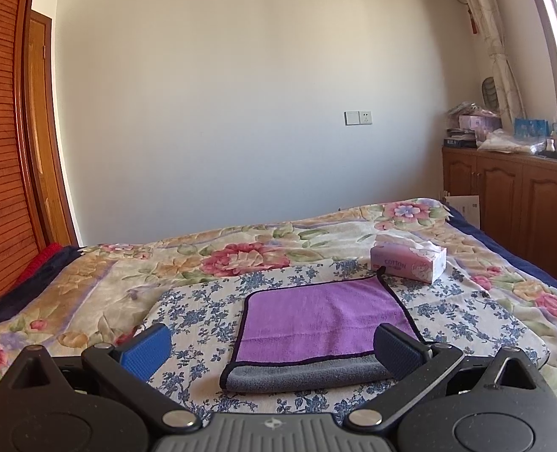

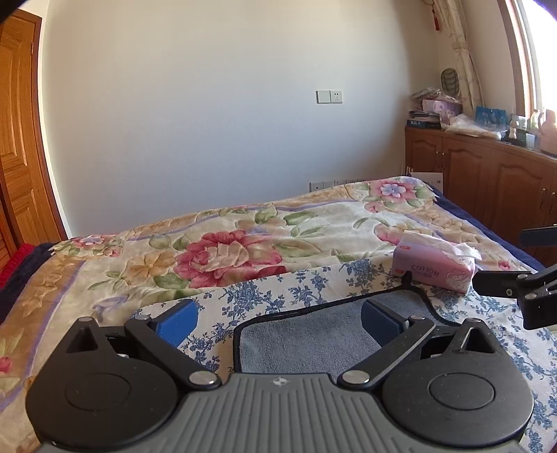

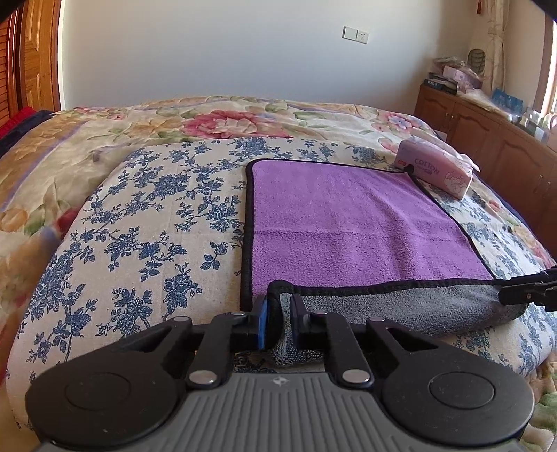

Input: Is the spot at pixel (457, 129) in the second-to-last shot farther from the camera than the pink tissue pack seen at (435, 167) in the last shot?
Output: yes
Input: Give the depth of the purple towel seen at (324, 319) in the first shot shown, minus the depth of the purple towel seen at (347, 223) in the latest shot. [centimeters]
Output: 24.5 centimeters
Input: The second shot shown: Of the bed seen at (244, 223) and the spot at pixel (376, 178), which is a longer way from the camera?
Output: the spot at pixel (376, 178)
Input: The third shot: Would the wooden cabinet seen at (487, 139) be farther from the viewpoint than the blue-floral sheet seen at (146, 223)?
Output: yes
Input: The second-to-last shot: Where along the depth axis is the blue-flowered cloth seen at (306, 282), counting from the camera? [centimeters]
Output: approx. 47.2 centimeters
